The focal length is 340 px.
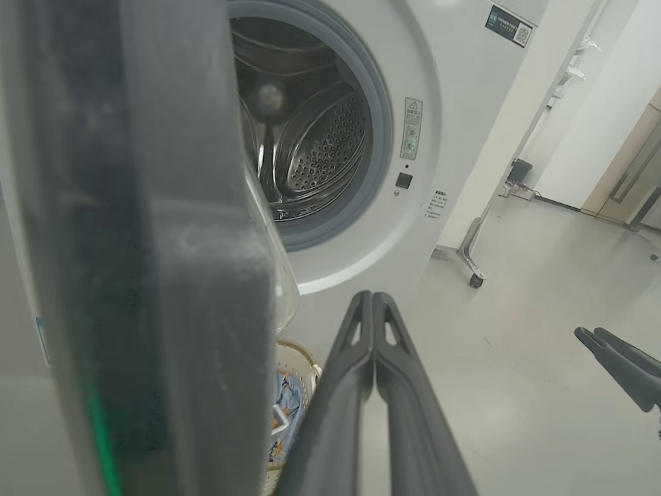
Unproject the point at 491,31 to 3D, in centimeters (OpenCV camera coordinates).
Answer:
(18.9, -25.6, 37.0)

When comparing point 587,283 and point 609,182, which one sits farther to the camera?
point 609,182

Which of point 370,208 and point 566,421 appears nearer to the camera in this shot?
point 370,208

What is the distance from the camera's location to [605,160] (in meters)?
2.839

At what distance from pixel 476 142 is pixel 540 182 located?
3118 mm

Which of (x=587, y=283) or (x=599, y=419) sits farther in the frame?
(x=587, y=283)

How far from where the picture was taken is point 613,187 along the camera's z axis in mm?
2970

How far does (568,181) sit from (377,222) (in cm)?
332.2

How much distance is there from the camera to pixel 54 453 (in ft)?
1.662

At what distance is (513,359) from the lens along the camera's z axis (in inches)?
35.97

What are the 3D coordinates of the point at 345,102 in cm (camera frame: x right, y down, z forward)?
(1.8, -17.9, 41.2)

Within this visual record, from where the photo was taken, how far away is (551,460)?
2.193 ft

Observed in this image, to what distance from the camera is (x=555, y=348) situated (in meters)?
1.010

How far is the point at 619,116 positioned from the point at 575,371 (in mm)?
2889

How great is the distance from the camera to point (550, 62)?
93.6 centimetres

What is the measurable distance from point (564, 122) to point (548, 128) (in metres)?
0.183

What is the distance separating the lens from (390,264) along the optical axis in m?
0.535

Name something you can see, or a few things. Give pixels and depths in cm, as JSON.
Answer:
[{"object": "cream basket", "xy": [294, 359], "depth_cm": 57.8}, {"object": "white washing machine", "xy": [366, 227], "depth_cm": 50.9}]
